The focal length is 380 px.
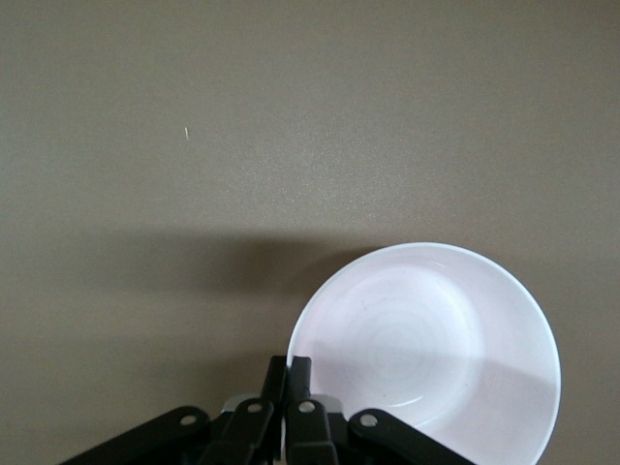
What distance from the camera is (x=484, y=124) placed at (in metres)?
0.192

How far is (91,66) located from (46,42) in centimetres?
2.4

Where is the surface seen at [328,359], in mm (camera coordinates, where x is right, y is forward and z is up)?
(8, 194, -64)

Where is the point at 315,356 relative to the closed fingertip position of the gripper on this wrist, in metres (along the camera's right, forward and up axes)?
(0.011, 0.027, 0.001)

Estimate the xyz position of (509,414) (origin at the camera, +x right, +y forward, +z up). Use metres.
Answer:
(0.088, 0.167, -0.080)

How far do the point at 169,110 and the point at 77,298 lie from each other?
4.17 inches

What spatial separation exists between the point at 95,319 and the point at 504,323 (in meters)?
0.201

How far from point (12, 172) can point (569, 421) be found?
0.318 m

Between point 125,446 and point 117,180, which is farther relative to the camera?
point 117,180

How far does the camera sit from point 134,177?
18.7 centimetres

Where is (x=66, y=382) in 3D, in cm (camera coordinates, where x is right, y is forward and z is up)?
(-12.7, 19.1, -7.5)

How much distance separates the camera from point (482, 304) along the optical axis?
0.592 ft

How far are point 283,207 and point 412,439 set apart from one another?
0.121 m

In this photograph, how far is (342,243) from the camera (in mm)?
193

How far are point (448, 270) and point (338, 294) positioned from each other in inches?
2.16

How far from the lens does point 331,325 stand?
0.194m

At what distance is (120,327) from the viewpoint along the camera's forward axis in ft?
0.626

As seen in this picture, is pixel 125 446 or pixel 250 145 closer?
pixel 125 446

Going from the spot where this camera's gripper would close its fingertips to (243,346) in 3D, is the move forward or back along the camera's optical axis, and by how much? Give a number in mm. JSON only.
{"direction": "forward", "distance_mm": 30}

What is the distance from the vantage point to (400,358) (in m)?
0.198

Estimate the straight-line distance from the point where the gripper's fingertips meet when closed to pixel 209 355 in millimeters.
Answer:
52

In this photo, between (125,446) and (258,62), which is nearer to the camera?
(125,446)

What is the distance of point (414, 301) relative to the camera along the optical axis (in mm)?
195

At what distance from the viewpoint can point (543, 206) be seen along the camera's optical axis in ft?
0.642

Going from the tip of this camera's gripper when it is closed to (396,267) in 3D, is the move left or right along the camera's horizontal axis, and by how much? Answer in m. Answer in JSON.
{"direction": "right", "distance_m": 0.053}
